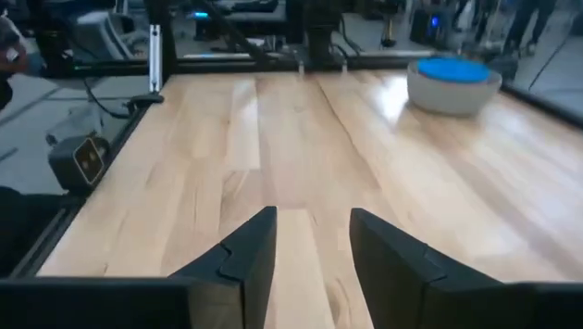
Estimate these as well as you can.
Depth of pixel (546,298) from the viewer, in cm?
3.5 cm
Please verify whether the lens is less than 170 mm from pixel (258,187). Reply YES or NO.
NO
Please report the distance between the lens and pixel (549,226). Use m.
0.319 m
